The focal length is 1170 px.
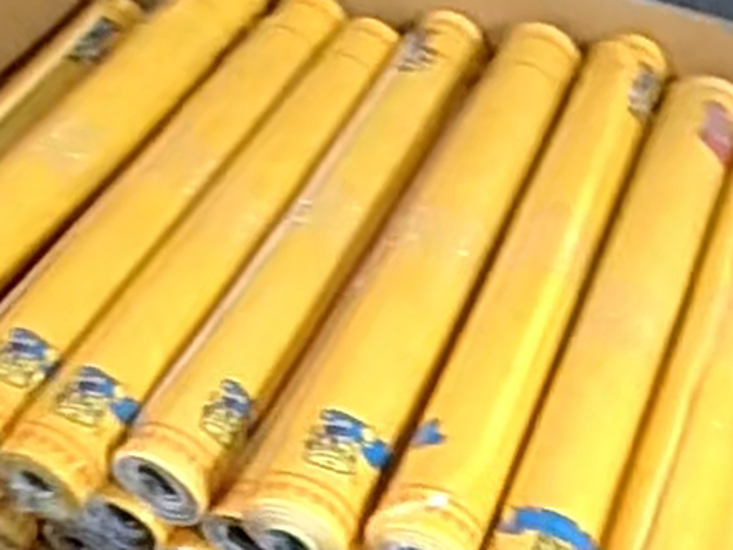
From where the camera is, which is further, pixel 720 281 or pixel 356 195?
pixel 356 195

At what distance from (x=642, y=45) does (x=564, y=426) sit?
1.237 ft

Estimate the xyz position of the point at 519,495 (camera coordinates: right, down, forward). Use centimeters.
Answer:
(8.5, 12.3, 64.1)

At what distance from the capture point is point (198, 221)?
0.81 metres

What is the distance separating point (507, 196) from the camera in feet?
2.68

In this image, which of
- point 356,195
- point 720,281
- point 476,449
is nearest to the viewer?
point 476,449

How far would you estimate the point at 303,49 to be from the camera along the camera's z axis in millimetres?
952

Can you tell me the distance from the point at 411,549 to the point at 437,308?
0.603 feet

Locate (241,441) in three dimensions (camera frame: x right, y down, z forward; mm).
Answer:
(-75, 100, 691)

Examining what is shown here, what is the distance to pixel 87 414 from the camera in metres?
0.68

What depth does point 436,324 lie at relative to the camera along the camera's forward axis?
28.98 inches

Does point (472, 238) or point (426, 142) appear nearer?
point (472, 238)

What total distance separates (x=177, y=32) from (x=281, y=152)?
17.3 cm

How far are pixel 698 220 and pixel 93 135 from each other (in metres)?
0.44

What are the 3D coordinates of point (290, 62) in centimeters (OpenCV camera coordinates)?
(-6.1, -16.7, 94.1)

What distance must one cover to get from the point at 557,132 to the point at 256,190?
0.724 feet

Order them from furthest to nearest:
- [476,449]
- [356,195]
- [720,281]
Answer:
1. [356,195]
2. [720,281]
3. [476,449]

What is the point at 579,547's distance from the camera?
623 mm

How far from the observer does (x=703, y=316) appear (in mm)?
735

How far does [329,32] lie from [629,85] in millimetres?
248

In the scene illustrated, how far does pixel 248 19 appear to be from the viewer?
3.230 ft

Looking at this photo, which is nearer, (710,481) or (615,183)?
(710,481)

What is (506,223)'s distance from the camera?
0.80 meters
